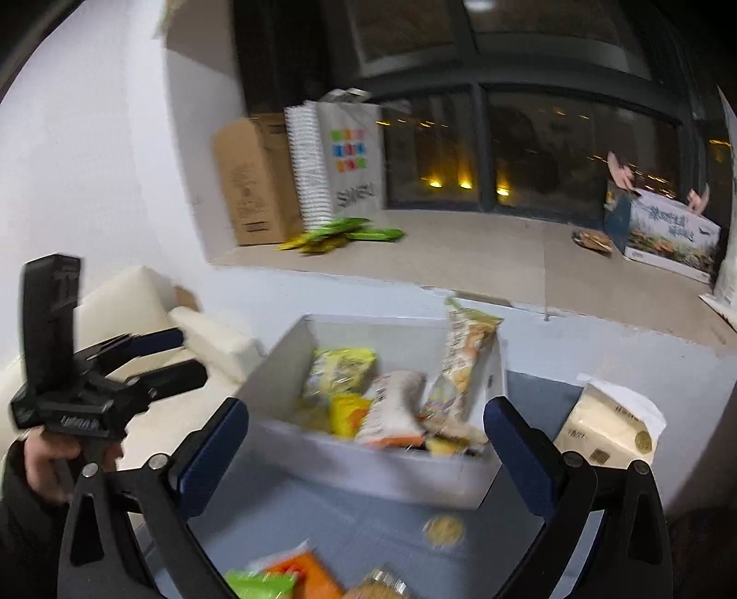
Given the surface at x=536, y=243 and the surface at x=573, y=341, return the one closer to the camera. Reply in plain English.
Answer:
The surface at x=536, y=243 and the surface at x=573, y=341 differ in depth, and the closer of them is the surface at x=573, y=341.
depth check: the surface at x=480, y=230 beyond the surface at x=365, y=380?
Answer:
yep
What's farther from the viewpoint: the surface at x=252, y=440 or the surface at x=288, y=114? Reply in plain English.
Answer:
Of the surface at x=252, y=440 and the surface at x=288, y=114, the one farther from the camera is the surface at x=288, y=114.
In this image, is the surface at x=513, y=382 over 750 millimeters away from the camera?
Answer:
nope
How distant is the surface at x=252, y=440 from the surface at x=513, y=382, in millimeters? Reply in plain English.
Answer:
A straight line from the surface at x=513, y=382 to the surface at x=252, y=440 would be 384 millimeters long.
